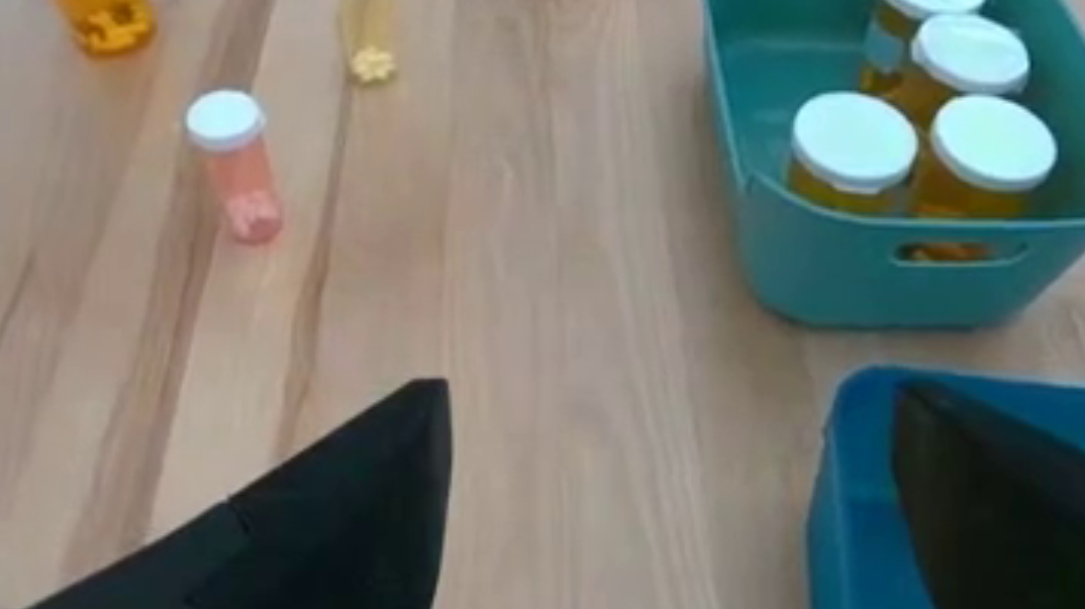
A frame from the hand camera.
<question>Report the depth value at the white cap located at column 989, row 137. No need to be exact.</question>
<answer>14 inches</answer>
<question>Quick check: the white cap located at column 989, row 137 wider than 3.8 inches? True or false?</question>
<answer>false</answer>
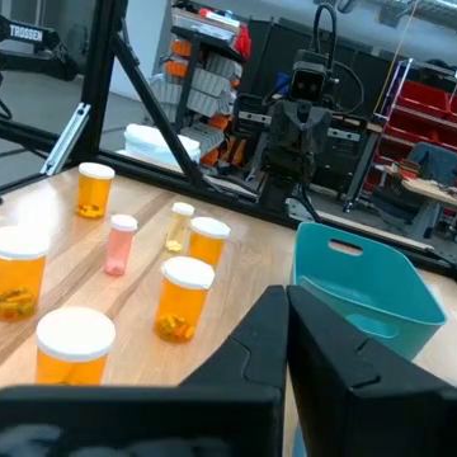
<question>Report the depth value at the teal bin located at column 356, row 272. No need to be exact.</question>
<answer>22 inches</answer>
